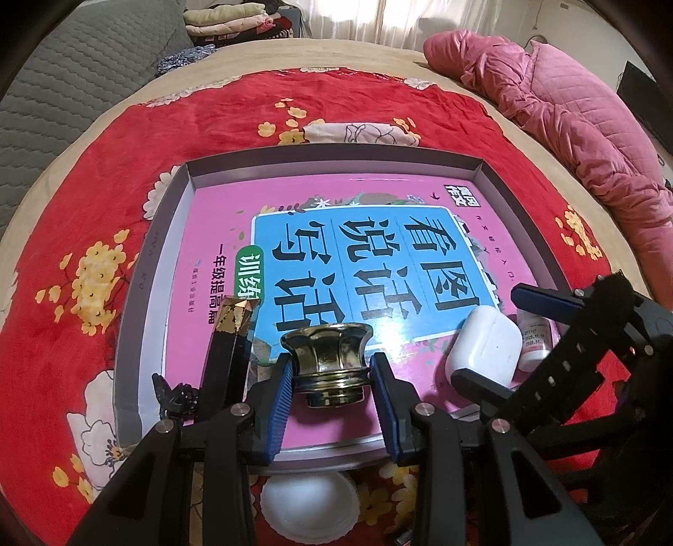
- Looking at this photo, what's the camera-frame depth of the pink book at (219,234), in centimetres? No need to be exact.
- Approximately 17 cm.
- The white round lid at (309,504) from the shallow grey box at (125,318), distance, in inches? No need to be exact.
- My estimate is 6 in.
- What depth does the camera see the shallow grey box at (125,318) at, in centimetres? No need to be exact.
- It's 11 cm away.
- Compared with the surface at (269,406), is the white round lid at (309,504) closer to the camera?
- nope
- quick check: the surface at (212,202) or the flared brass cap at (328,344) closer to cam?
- That would be the flared brass cap at (328,344).
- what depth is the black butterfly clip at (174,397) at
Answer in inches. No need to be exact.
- 4 in, roughly.
